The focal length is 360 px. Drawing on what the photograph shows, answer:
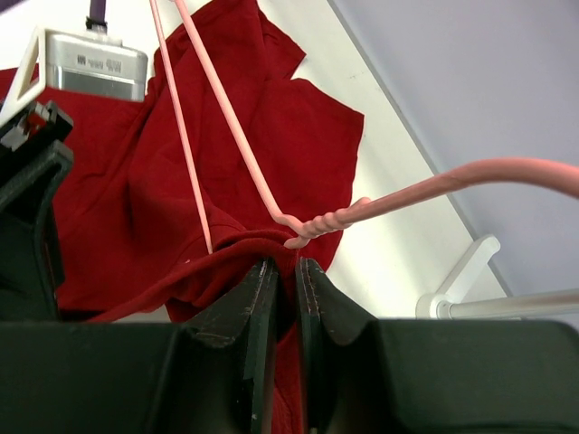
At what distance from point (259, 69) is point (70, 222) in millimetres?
275

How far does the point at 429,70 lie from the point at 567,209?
28.4 centimetres

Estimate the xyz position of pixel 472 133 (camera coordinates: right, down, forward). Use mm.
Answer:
(287, -127, 545)

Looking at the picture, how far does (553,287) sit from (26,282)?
687 mm

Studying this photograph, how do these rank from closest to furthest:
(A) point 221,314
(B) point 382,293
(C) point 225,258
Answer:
(A) point 221,314, (C) point 225,258, (B) point 382,293

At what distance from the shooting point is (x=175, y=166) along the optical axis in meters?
0.370

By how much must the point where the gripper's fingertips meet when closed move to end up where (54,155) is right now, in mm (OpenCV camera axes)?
(-108, -49, 16)

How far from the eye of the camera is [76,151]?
35.1cm

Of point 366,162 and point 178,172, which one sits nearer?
point 178,172

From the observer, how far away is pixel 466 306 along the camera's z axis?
0.455 metres

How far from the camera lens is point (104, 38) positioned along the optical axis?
0.519 ft

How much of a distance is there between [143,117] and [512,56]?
1.537 ft

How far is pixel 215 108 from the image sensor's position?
0.409 meters

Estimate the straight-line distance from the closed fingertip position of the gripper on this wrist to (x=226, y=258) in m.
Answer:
0.026

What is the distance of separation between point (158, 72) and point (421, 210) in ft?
1.378

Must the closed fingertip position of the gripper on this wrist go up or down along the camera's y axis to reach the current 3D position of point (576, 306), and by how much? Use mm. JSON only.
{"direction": "down", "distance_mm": 66}

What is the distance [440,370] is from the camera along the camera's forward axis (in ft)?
0.100

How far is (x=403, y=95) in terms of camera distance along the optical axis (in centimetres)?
59.9

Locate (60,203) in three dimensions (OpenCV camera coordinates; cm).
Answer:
(-21.6, -1.1, 33.7)

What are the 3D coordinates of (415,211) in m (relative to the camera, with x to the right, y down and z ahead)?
(0.202, -0.007, 0.555)

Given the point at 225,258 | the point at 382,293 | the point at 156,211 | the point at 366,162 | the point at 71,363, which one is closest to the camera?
the point at 71,363

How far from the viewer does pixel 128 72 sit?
0.526ft

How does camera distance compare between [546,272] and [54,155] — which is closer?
[54,155]

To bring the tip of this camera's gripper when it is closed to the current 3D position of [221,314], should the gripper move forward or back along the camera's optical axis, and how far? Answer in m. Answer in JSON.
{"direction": "back", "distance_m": 0.065}

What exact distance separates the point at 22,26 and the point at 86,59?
0.311m

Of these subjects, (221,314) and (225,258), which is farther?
(225,258)

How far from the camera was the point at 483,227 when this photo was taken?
60.3cm
